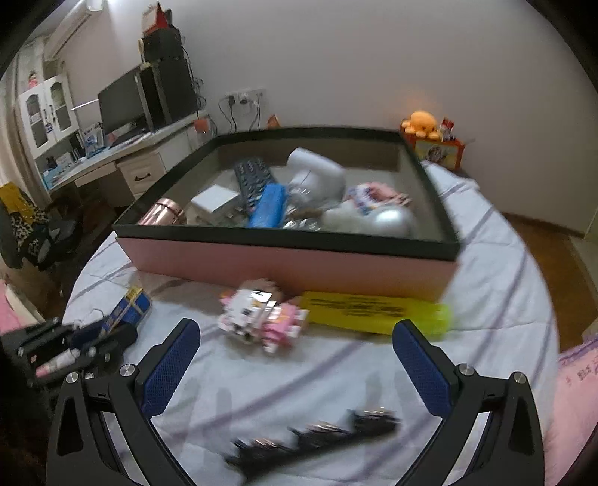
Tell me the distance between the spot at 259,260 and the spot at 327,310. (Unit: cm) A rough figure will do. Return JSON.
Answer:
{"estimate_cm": 5}
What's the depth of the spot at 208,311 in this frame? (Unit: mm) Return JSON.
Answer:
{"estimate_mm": 158}
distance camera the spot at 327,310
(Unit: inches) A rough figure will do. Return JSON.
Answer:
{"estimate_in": 5}
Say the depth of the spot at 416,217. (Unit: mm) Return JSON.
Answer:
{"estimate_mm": 187}
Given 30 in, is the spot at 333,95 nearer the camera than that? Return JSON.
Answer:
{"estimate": false}
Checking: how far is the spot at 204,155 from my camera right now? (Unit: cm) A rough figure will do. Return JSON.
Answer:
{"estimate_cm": 29}
